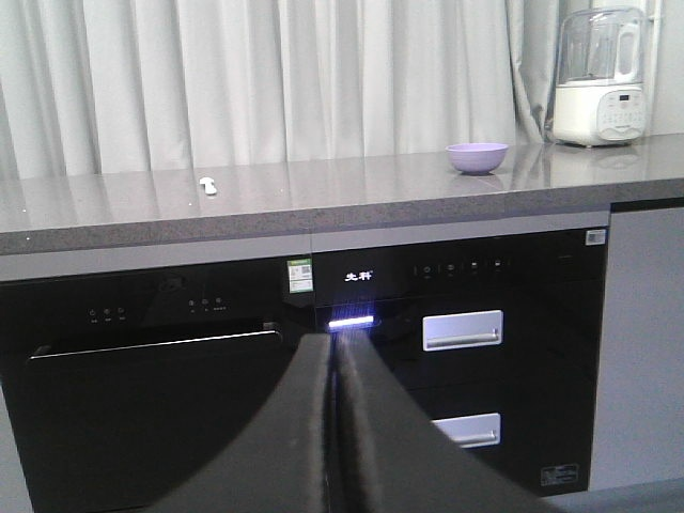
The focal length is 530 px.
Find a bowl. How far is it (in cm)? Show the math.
Pixel: (473, 157)
Edge pixels: (449, 158), (502, 158)
Apparent span = 502 - 449 = 53 px
True span ~ 11.2 cm
Depth = focal length * true span / apparent span = 530 * 11.2 / 53 = 112.0 cm
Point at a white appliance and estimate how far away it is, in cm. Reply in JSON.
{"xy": [600, 109], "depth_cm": 140.7}
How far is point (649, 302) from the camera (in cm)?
109.8
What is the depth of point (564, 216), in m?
1.03
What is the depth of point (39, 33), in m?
1.45
